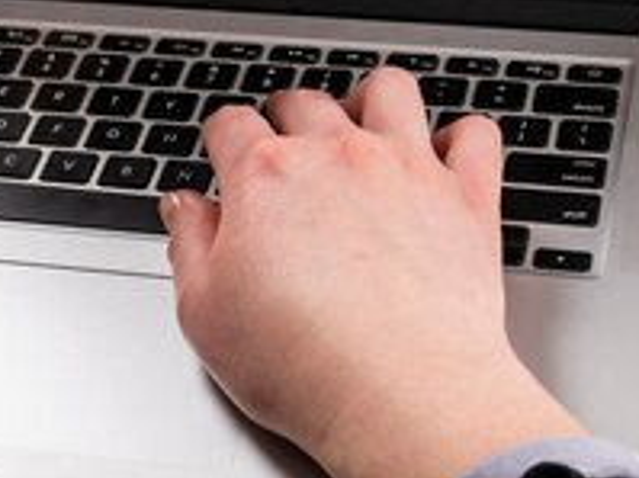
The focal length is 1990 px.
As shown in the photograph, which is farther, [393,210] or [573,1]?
[573,1]

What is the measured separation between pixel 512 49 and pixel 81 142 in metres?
0.19

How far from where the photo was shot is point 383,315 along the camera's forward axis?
0.69 m

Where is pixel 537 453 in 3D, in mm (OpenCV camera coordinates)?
(69, 69, 636)

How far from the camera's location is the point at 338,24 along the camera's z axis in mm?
899

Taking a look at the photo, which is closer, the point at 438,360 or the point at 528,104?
the point at 438,360

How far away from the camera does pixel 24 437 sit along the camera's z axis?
28.0 inches

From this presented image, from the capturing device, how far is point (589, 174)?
0.81 meters

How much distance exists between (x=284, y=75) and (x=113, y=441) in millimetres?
226

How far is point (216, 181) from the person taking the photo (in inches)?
31.5

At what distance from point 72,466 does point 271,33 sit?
10.7 inches

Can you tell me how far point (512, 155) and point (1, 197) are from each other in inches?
8.3

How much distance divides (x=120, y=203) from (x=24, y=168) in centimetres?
5

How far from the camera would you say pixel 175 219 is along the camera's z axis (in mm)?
771

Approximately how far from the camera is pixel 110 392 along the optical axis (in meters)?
0.73

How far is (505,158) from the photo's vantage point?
82 centimetres

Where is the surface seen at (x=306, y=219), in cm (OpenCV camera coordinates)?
(0, -1, 74)

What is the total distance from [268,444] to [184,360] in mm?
55

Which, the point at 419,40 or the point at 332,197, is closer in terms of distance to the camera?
the point at 332,197

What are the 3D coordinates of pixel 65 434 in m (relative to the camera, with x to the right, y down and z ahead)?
(-0.09, 0.07, 0.71)

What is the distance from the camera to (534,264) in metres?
0.77
